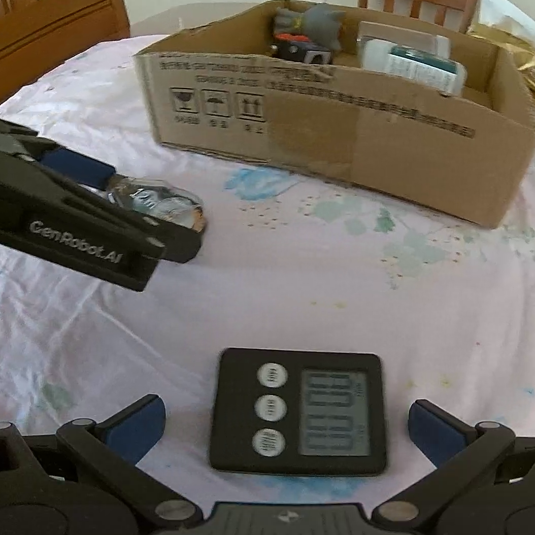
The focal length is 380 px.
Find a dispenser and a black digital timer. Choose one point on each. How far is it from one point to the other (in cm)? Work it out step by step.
Dispenser: pixel (159, 204), depth ≈ 19.4 cm
Black digital timer: pixel (301, 412), depth ≈ 14.3 cm
Gap in the image plane ≈ 12.5 cm
Depth gap = 19.4 - 14.3 = 5.1 cm
Straight-line distance = √(gap in the image plane² + depth gap²) = √(12.5² + 5.1²) = 13.5 cm
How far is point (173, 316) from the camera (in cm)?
17.3
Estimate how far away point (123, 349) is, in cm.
16.3
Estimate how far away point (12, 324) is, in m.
0.167
